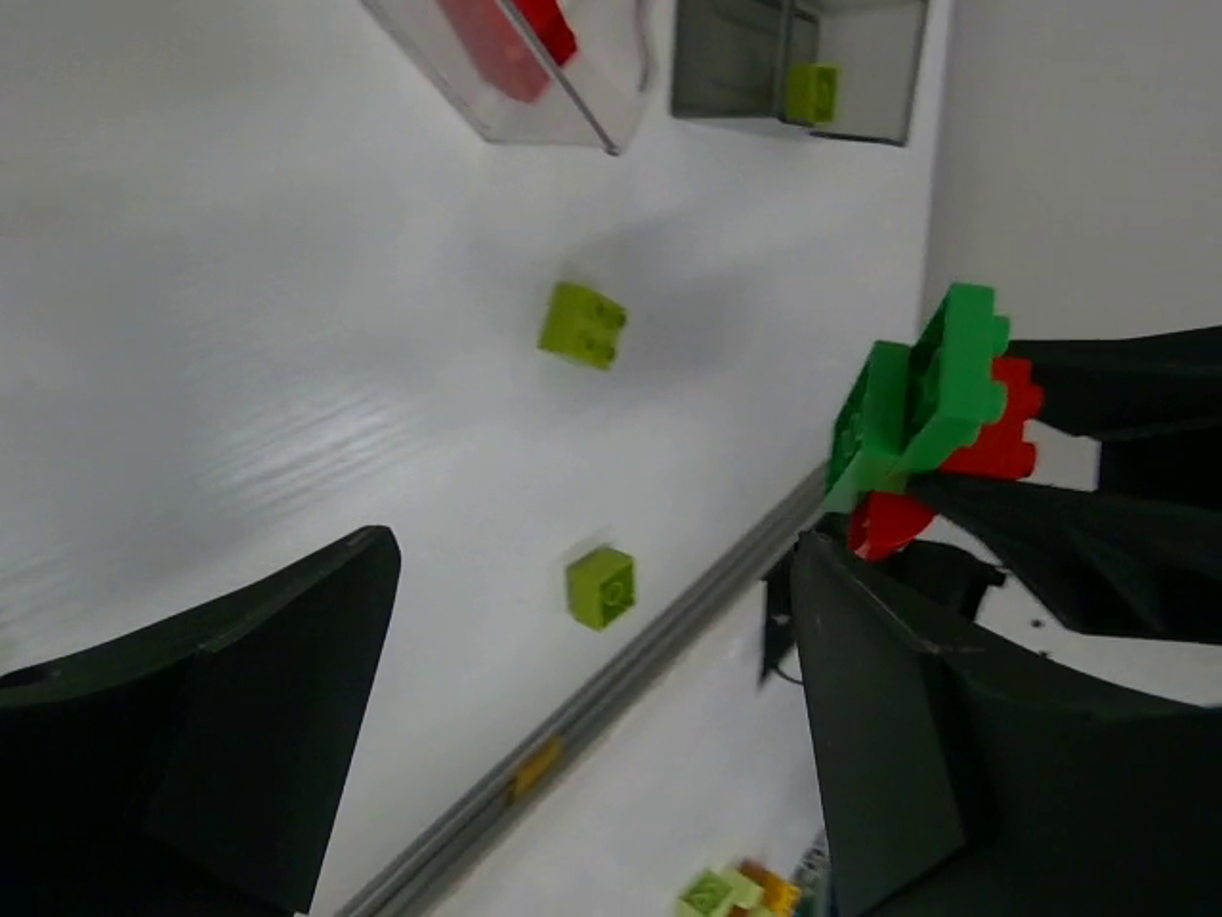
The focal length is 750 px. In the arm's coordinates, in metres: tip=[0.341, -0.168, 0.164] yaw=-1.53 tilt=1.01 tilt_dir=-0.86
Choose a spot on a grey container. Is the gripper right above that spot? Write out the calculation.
Grey container: pixel (711, 58)
Where the gripper would land: (228, 418)
Offset right in the picture ≈ 0.263 m
Offset up in the picture ≈ 0.139 m
Picture right, in the arm's axes = (cos(yaw), sin(yaw)) = (cos(-1.53), sin(-1.53)) = (0.041, -0.999)
Picture up, in the arm's axes = (-sin(yaw), cos(yaw)) = (0.999, 0.041)
Move = offset right × picture right + offset up × picture up = 0.263 × (0.041, -0.999) + 0.139 × (0.999, 0.041) = (0.150, -0.257) m
Target = tip + move = (0.341, -0.168) + (0.150, -0.257) = (0.491, -0.425) m
Distance to move = √(0.150² + (-0.257)²) = 0.298 m
Lined up (within 0.02 m)? 0.298 ≥ 0.02, so no
